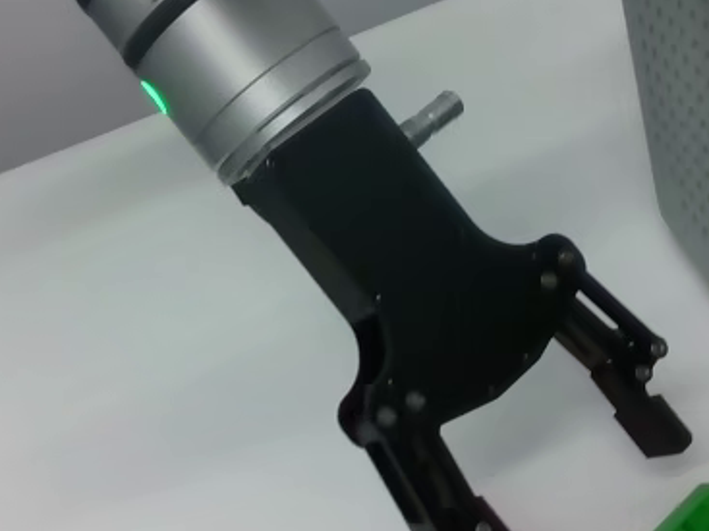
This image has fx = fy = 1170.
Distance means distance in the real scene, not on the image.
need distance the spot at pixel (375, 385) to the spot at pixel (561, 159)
My estimate is 275 mm.
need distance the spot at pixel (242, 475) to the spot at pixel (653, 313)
My estimate is 175 mm.
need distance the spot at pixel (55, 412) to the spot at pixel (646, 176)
My estimate is 290 mm.
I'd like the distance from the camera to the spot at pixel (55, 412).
Looks like 526 mm.
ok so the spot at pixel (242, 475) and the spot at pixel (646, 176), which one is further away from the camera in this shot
The spot at pixel (646, 176) is deeper.
